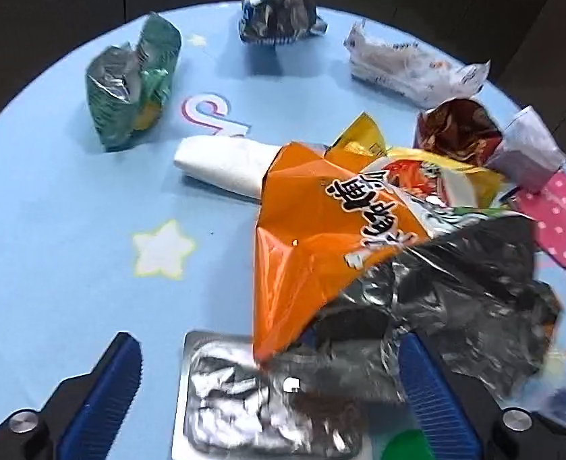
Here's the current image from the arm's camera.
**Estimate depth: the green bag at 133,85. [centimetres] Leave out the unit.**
23.8

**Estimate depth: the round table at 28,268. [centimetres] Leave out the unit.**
20.5

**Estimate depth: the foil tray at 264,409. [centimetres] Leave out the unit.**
18.7

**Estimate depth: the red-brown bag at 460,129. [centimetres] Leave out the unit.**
30.9

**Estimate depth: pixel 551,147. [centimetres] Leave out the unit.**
30.6

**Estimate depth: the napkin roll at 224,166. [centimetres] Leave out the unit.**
25.0

